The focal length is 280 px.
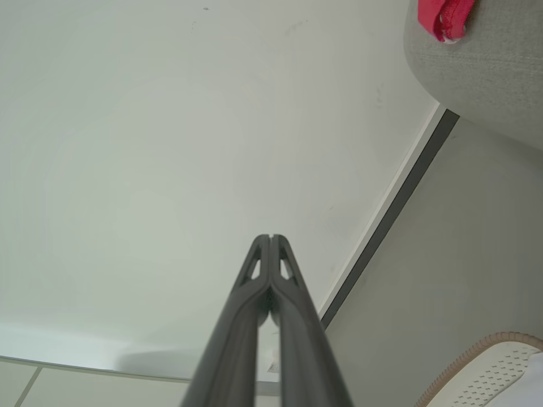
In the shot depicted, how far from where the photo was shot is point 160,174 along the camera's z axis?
665 millimetres

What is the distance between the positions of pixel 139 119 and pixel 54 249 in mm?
462

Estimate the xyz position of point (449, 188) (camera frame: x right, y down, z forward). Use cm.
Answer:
(40.9, -3.5, 62.7)

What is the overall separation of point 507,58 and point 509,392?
17.34 inches

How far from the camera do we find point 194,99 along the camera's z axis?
0.591 m

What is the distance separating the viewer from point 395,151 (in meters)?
0.674

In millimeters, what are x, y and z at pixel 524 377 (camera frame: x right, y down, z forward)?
(358, 244, 349)

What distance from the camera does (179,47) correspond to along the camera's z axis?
0.543 metres

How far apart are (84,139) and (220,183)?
30.8cm

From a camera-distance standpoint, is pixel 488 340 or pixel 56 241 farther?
pixel 56 241

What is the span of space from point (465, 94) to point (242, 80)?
0.414 meters

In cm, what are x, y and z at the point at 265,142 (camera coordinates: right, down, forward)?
(-1.4, -13.9, 64.4)

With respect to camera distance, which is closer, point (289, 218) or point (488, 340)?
point (488, 340)

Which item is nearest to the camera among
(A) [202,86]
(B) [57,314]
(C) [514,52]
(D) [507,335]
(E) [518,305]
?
(C) [514,52]

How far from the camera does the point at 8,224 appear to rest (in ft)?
2.287

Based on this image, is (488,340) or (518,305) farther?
(518,305)

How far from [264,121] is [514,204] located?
0.506 m

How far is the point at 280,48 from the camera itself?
0.557m

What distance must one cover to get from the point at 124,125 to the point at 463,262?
76.5 centimetres

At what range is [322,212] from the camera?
2.445 feet

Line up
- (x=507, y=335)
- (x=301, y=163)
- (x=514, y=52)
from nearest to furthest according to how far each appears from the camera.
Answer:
(x=514, y=52), (x=507, y=335), (x=301, y=163)

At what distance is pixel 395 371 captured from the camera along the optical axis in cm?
63.7

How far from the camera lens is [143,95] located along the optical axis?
580 millimetres
